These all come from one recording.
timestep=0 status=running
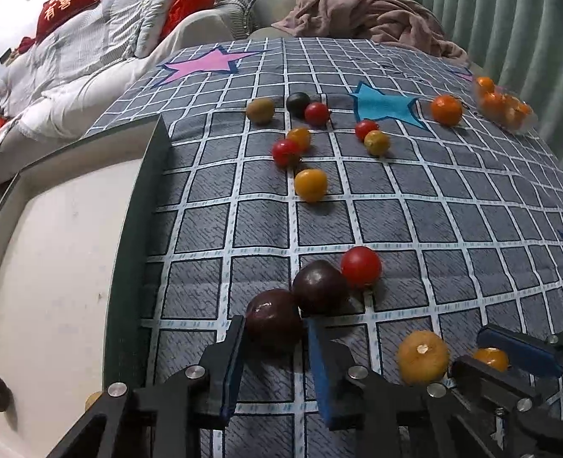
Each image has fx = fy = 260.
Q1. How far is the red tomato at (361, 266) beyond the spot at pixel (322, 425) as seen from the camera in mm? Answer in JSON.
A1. {"result_mm": 32}

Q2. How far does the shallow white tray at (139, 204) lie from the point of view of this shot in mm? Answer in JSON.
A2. {"result_mm": 153}

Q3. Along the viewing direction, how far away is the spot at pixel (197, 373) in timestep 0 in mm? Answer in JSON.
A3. {"result_mm": 71}

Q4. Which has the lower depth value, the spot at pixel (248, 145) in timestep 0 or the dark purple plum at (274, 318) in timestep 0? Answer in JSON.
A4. {"result": "dark purple plum at (274, 318) in timestep 0"}

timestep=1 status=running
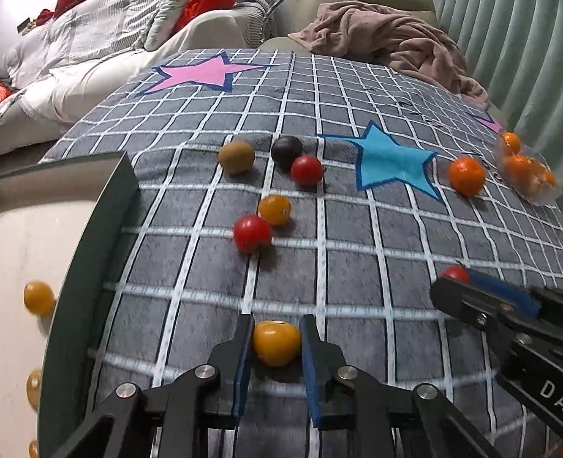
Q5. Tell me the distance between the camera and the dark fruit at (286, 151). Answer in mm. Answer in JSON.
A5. {"result_mm": 192}

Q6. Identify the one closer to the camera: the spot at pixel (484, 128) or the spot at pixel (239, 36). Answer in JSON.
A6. {"result": "spot at pixel (484, 128)"}

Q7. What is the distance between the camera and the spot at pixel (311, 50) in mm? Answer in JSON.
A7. {"result_mm": 680}

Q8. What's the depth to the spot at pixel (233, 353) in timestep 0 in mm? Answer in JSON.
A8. {"result_mm": 88}

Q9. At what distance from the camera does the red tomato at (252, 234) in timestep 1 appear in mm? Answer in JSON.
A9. {"result_mm": 143}

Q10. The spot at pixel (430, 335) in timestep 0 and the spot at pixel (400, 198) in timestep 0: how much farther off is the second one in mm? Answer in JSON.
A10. {"result_mm": 77}

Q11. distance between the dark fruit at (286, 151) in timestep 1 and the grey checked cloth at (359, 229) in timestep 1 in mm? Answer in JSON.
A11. {"result_mm": 79}

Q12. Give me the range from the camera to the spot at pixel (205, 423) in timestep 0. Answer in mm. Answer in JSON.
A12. {"result_mm": 59}

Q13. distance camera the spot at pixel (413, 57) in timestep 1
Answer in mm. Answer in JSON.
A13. {"result_mm": 671}

